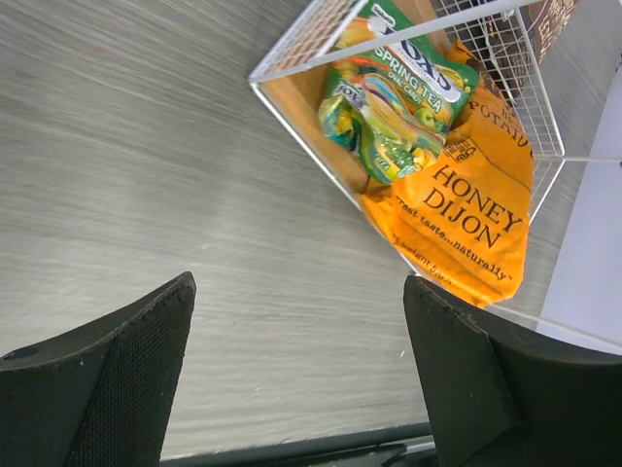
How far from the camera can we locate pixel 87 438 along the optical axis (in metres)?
0.073

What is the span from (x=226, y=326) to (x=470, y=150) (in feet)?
0.847

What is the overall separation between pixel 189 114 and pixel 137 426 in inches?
8.50

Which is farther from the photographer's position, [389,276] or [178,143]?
[389,276]

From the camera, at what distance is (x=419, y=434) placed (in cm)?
50.9

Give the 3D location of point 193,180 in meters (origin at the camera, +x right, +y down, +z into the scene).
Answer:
(-0.084, -0.040, 0.272)

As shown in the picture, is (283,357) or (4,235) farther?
(283,357)

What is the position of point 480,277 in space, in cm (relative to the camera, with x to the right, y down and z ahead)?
(15.2, 3.8, 34.1)

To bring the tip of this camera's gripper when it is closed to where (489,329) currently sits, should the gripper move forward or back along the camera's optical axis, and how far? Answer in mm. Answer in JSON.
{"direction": "back", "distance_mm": 60}

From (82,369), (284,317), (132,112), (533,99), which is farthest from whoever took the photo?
(533,99)

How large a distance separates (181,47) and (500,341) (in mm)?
258

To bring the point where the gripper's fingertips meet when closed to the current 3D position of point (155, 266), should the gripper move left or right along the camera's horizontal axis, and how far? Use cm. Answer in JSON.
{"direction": "left", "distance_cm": 10.7}

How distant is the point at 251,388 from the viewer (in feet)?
1.099

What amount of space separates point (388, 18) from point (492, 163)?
156 mm

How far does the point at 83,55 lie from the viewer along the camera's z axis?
8.70 inches

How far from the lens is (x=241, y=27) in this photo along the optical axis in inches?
10.68

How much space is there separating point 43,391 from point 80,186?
0.677ft

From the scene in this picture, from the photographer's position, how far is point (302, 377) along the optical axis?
0.368 metres

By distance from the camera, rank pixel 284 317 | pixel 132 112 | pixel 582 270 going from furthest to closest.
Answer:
pixel 582 270
pixel 284 317
pixel 132 112

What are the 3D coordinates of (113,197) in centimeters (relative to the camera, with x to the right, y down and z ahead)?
(-12.8, -2.4, 24.4)

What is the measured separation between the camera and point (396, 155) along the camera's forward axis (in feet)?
0.889

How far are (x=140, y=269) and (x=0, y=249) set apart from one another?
0.077 meters

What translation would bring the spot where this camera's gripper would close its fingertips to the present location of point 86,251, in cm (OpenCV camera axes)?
(-14.0, -0.8, 9.2)

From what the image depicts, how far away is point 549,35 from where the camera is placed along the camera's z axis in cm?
43.1

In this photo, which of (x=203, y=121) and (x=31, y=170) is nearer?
(x=31, y=170)

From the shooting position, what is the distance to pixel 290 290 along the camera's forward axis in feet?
1.114

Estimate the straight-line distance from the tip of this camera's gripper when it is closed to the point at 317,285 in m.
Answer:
0.209
